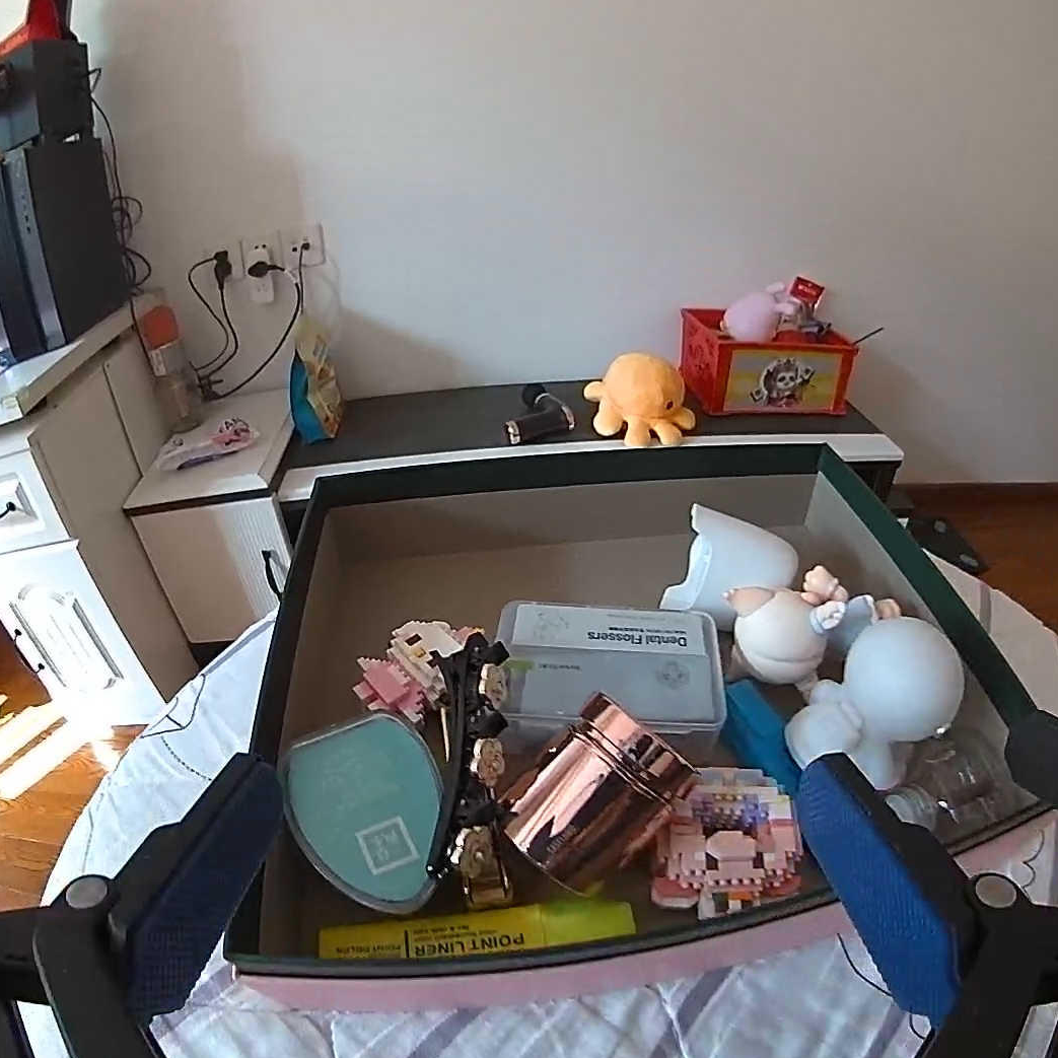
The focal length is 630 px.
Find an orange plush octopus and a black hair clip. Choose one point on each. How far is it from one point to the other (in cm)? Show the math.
Orange plush octopus: pixel (642, 399), depth ~ 105.2 cm
Black hair clip: pixel (465, 754), depth ~ 19.4 cm
Offset in the image plane ~ 42.5 cm
Depth offset = 105.2 - 19.4 = 85.8 cm
Straight-line distance = sqrt(offset in the image plane**2 + depth offset**2) = sqrt(42.5**2 + 85.8**2) = 95.7 cm
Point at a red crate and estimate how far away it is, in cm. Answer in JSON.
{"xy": [764, 373], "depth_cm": 113.2}
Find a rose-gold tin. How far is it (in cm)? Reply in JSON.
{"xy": [602, 809], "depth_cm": 17.5}
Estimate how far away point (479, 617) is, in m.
0.300
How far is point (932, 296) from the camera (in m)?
1.250
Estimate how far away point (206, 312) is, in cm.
107.9
